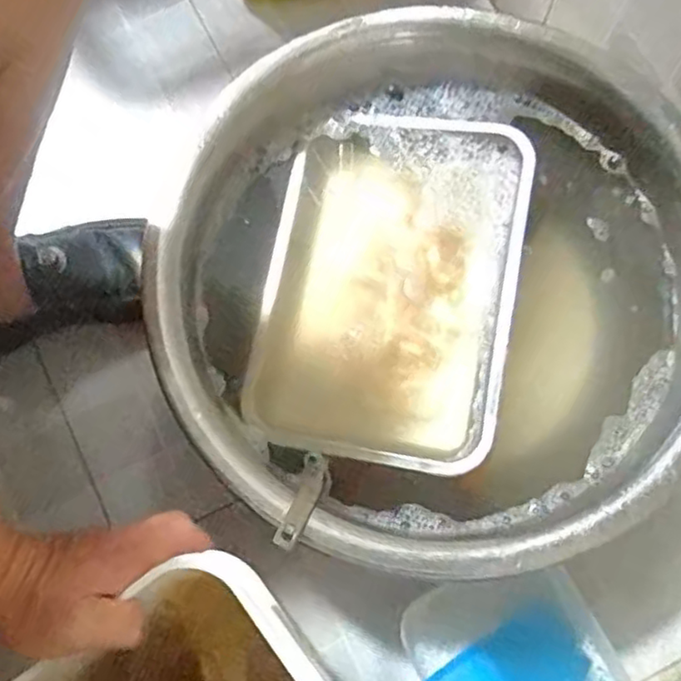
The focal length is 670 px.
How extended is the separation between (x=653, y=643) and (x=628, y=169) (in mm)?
421

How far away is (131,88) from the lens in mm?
767

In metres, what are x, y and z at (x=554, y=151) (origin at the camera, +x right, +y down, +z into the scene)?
(0.198, -0.173, 0.633)

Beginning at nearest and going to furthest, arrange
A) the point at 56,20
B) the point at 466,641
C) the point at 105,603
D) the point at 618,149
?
1. the point at 56,20
2. the point at 105,603
3. the point at 466,641
4. the point at 618,149

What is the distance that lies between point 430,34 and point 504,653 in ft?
1.728

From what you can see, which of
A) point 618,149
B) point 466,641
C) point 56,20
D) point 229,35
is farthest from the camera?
point 229,35

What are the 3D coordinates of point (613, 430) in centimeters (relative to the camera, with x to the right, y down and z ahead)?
(22.1, 7.4, 53.8)

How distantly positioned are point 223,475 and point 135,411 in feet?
0.650

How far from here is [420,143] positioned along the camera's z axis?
2.003 feet

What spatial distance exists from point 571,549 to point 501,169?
32.6cm

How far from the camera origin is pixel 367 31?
599 mm

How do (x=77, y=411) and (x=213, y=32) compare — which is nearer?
(x=77, y=411)

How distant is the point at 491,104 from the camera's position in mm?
622

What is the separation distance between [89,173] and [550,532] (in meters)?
0.724

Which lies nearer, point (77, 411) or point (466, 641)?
point (466, 641)

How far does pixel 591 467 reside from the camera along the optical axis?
20.60 inches

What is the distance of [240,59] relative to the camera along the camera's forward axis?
2.487 feet

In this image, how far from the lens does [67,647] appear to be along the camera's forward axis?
0.376 meters

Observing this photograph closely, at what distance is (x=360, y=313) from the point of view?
1.984 feet

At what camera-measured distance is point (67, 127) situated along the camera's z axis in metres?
0.848

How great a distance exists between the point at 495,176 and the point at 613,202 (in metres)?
0.113

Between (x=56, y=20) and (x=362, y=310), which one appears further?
(x=362, y=310)

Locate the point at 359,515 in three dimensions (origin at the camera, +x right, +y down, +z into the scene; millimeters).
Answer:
(14, 135, 504)
